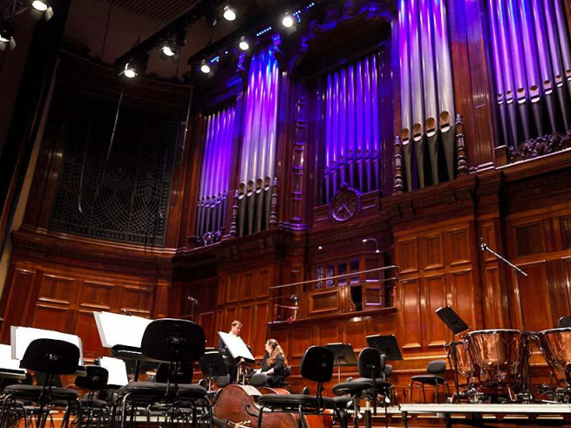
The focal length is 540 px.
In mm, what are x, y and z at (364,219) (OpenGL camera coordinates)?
(1369, -92, -9338)

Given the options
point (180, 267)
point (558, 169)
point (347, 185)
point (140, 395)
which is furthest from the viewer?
point (180, 267)

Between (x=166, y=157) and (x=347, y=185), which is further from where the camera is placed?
(x=166, y=157)

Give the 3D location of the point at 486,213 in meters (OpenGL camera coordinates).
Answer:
(2.88, 0.01, -7.77)

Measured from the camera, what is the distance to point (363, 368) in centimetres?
478

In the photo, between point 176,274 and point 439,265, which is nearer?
point 439,265

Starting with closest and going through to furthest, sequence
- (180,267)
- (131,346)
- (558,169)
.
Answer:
(131,346), (558,169), (180,267)

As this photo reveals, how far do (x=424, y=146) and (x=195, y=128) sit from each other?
626 cm

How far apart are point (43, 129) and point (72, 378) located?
5274 millimetres

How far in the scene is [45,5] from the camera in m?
9.00

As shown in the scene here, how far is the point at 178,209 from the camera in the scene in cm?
1228

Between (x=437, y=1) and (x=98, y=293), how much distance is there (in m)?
8.59

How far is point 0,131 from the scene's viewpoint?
30.8 feet

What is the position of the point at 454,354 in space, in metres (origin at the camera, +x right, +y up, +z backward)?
(1.81, -1.50, -5.76)

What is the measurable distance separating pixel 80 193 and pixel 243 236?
3.96 meters

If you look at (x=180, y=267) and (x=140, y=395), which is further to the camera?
(x=180, y=267)

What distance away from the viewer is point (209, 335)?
1054 cm

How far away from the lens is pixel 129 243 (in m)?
11.7

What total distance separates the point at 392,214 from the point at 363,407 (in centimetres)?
307

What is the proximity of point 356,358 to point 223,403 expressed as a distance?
2499mm

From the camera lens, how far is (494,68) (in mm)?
8492

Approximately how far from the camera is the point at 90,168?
39.1 ft

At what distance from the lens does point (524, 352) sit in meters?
5.28
